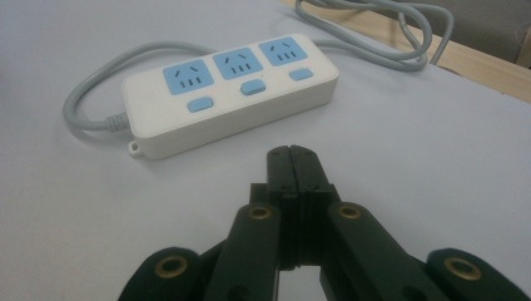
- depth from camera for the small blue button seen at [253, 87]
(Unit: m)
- Roughly 0.210 metres.
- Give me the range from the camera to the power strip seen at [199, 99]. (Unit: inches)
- 8.0 inches.
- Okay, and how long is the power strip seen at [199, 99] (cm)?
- Probably 16.7 centimetres.
